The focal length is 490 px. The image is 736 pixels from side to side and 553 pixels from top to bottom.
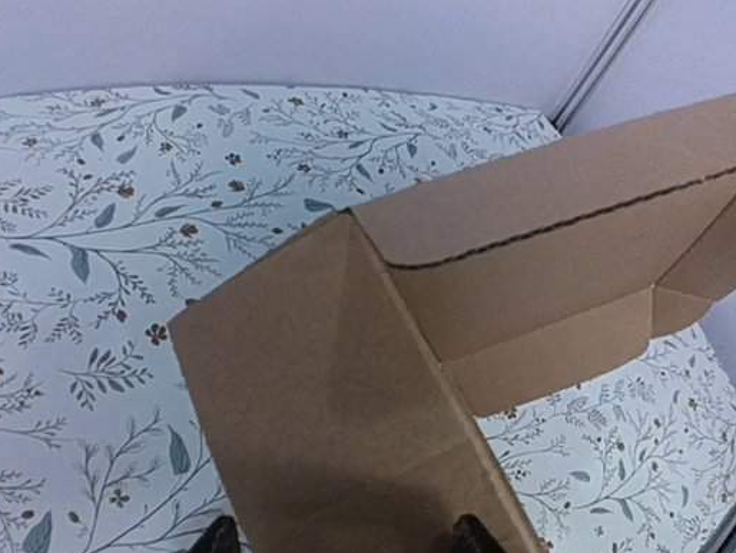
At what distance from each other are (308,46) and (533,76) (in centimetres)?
41.0

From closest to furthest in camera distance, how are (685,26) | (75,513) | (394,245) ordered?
(394,245) < (75,513) < (685,26)

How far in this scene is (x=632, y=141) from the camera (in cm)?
13.2

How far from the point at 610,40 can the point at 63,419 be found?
931 mm

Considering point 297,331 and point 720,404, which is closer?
point 297,331

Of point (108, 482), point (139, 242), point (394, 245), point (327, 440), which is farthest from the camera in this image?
point (139, 242)

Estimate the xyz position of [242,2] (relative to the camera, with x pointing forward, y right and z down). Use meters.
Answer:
(0.469, -0.135, -0.303)

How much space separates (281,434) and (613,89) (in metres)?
0.892

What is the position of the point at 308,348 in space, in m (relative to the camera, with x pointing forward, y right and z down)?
(0.116, -0.014, 0.017)

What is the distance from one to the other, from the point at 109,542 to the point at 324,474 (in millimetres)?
231

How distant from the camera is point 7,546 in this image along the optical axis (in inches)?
8.23

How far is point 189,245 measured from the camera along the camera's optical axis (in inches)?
15.43

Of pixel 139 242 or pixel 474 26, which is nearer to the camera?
pixel 139 242

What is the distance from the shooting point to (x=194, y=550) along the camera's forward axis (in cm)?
7.4

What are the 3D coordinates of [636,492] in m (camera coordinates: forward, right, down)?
(0.405, 0.270, 0.212)

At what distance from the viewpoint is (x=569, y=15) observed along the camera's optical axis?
0.659 metres

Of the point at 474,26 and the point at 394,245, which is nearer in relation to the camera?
the point at 394,245

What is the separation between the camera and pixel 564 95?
2.712 feet

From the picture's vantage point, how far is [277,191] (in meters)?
0.465

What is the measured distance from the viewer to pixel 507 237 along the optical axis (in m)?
0.127

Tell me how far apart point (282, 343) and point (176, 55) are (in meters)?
0.497

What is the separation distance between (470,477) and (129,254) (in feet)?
1.149

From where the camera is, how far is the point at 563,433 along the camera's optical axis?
1.366 ft
